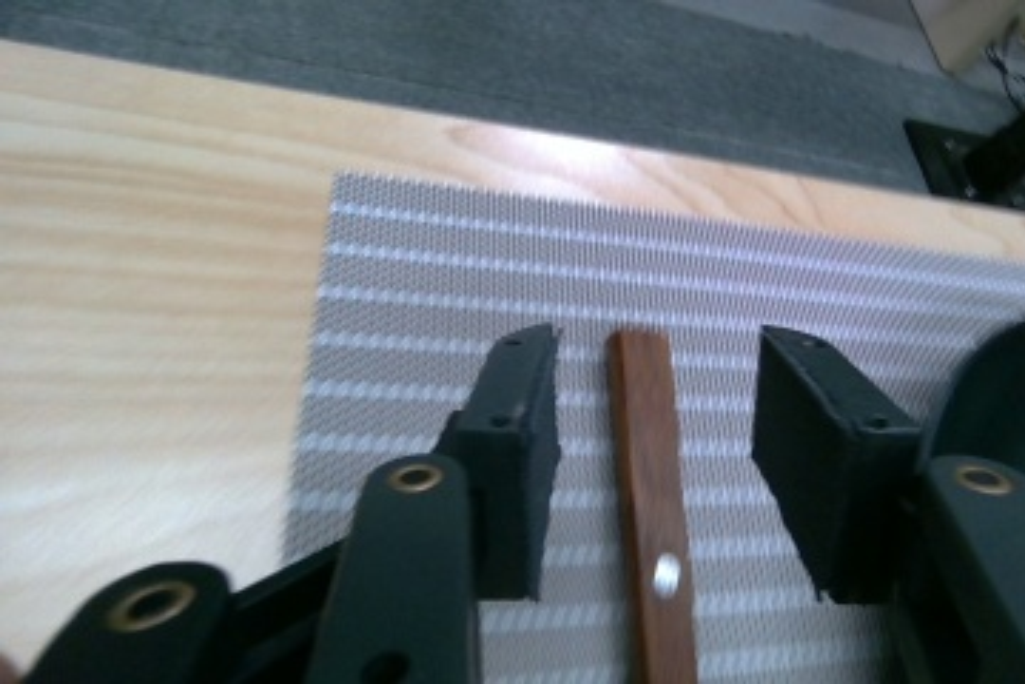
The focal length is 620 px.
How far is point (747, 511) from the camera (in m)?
0.161
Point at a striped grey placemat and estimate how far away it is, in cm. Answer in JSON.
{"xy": [459, 263], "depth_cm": 16.8}
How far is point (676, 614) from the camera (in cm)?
13.7
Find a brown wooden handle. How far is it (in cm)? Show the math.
Pixel: (642, 420)
Edges: (620, 510), (683, 504)
Size in pixels = sqrt((683 - 620)^2 + (510 - 504)^2) = 63 px
Physical size ≈ 1.5 cm
Distance from the camera = focal length * physical size / size in pixels = 620 * 1.5 / 63 = 14.8 cm
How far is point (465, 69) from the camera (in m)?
1.134
